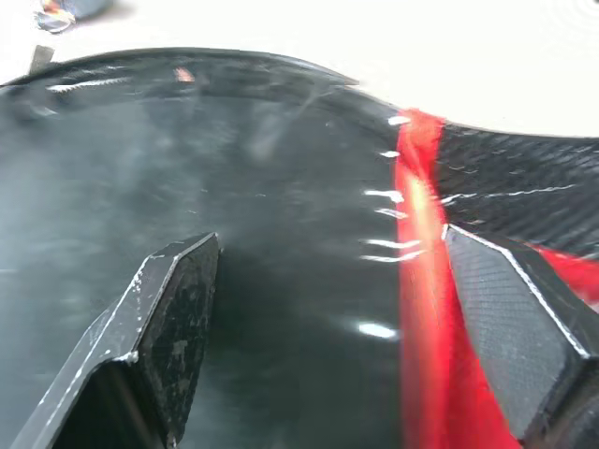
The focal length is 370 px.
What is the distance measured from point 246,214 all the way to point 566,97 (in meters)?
0.14

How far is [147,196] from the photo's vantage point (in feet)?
0.37

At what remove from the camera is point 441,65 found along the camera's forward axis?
0.517 ft

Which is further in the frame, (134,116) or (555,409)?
(134,116)

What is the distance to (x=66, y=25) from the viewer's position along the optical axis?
0.499ft

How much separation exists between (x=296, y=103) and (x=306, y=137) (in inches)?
0.62

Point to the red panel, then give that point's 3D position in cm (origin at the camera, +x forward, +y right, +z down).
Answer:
(425, 308), at (9.8, 3.3, 2.1)

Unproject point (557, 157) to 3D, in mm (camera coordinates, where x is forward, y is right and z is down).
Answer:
(121, 85, -24)

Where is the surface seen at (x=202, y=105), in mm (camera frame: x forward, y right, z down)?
(131, -35, -44)

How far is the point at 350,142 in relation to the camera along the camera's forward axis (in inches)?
4.97

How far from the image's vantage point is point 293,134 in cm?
12.7

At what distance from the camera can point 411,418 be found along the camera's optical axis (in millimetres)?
84

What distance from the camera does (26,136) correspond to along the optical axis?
0.12m

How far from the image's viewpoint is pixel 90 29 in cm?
15.1

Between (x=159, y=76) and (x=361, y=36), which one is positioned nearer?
(x=159, y=76)

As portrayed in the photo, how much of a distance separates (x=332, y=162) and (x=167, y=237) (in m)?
0.06

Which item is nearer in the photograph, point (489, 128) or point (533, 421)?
point (533, 421)

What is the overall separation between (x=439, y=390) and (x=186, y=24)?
16.7 centimetres
